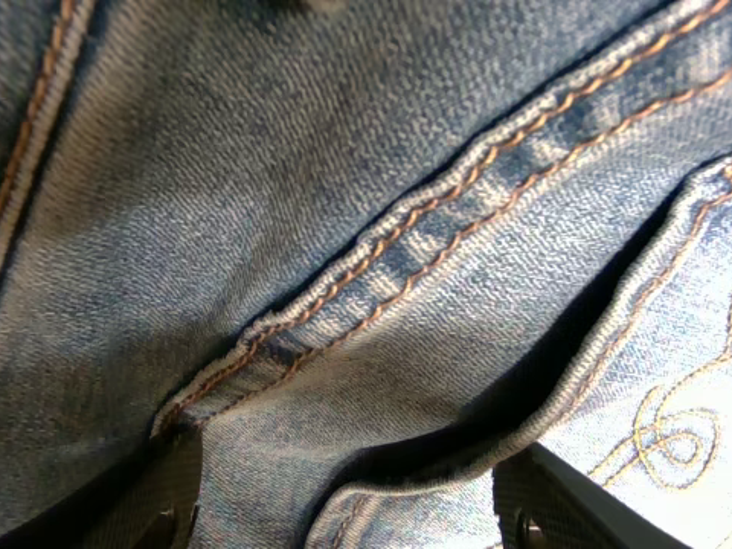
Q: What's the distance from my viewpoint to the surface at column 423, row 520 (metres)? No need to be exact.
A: Looks like 0.11 metres.
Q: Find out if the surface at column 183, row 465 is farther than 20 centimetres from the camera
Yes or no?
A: no
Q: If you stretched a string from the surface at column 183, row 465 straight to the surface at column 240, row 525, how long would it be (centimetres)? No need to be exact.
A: Looks like 2 centimetres.
